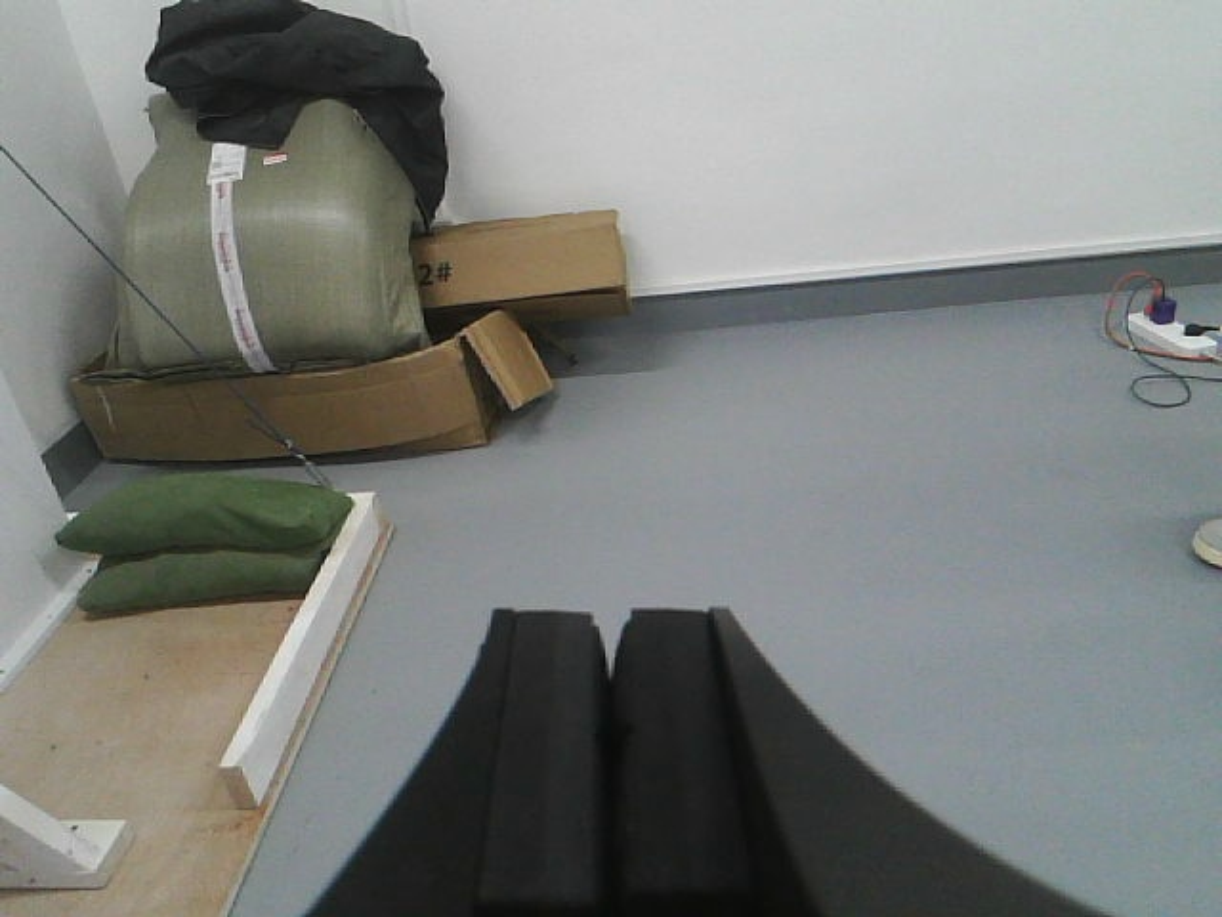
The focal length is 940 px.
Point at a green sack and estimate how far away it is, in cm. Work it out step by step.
Location: (193, 511)
Edges: (74, 515), (349, 509)
Size in the image = √((349 - 74)² + (515 - 509)²) = 275 px
Real size ≈ 45.9 cm
Depth = focal length · real size / size in the image = 940 · 45.9 / 275 = 156.9 cm
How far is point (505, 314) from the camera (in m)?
2.181
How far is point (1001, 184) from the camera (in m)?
2.307
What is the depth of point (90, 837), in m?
1.197
